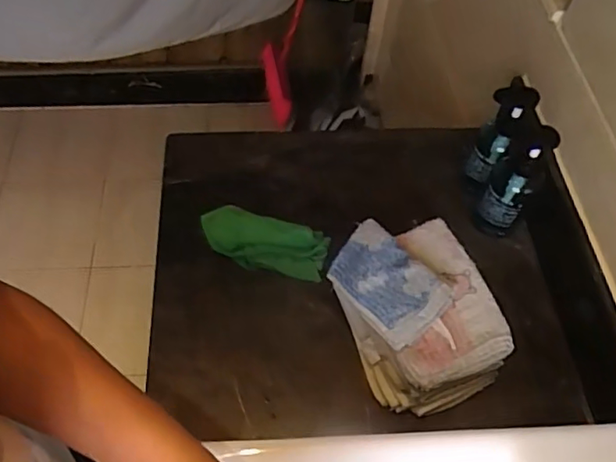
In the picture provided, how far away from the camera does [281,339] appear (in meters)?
0.683

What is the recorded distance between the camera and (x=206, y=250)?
75.1 cm

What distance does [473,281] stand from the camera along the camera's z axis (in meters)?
0.621

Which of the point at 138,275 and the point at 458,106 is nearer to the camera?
the point at 138,275

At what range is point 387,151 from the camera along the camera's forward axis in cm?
84.5

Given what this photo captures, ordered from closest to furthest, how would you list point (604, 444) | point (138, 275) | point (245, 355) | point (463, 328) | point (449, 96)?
point (604, 444), point (463, 328), point (245, 355), point (138, 275), point (449, 96)

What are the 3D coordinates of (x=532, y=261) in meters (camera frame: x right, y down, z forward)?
(0.289, 0.039, 0.747)

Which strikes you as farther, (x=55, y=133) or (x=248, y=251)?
(x=55, y=133)

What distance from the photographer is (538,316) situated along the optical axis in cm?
71.5

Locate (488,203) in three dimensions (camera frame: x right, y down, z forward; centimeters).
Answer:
(23.0, -3.5, 73.8)

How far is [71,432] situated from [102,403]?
0.037 m

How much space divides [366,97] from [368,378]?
1199mm

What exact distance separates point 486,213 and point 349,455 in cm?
38.0

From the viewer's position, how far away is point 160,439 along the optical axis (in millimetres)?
365

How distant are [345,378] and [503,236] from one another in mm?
295

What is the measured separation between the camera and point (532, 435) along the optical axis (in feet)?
1.669

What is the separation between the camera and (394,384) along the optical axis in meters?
0.623

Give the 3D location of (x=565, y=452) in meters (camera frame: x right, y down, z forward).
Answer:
(0.220, 0.190, 0.499)

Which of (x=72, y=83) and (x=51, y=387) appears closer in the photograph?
(x=51, y=387)

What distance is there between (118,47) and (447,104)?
0.947 metres

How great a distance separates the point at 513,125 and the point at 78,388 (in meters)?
0.593

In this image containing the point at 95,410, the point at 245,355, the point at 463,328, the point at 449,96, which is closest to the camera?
the point at 95,410

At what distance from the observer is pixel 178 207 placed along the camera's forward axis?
2.539 ft
